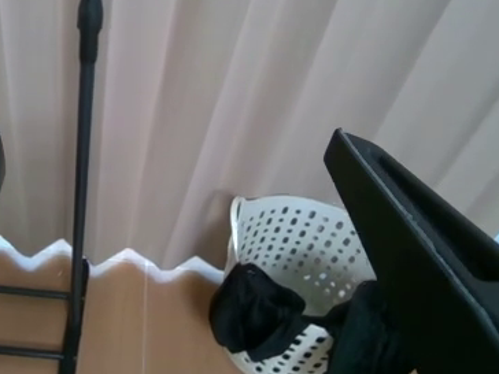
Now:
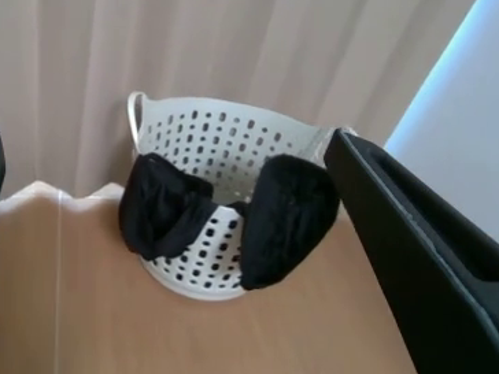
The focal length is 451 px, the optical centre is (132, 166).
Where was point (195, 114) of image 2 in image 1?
[285, 209]
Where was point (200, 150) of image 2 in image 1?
[286, 240]
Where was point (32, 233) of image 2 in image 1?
[121, 299]
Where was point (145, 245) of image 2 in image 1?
[234, 342]
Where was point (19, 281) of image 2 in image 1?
[109, 347]
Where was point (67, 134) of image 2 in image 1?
[164, 216]
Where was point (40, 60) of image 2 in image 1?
[150, 153]
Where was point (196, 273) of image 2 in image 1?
[276, 370]
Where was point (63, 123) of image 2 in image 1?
[162, 206]
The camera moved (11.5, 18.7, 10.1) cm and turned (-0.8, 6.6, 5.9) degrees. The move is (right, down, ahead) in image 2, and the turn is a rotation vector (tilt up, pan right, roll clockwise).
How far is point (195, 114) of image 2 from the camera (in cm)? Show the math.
In image 1: (285, 209)
Lens distortion: small
With the camera's turn undone = (285, 209) rotated by (0.8, -6.6, -5.9) degrees = (232, 189)
Parallax in y = 189 - 114 = 75 px
Pixels from centre = 189 - 166 = 23 px
Depth = (focal length * move down - pixels from centre * move ahead) / parallax = (451 * 18.7 - 23 * 10.1) / 75 = (8433.7 - 232.3) / 75 = 8201.4 / 75 = 109.4 cm
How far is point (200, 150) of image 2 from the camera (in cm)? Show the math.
In image 1: (286, 240)
Lens distortion: small
With the camera's turn undone = (286, 240) rotated by (0.8, -6.6, -5.9) degrees = (236, 218)
Parallax in y = 218 - 150 = 68 px
Pixels from centre = 218 - 166 = 52 px
Depth = (focal length * move down - pixels from centre * move ahead) / parallax = (451 * 18.7 - 52 * 10.1) / 68 = (8433.7 - 525.2) / 68 = 7908.5 / 68 = 116.3 cm
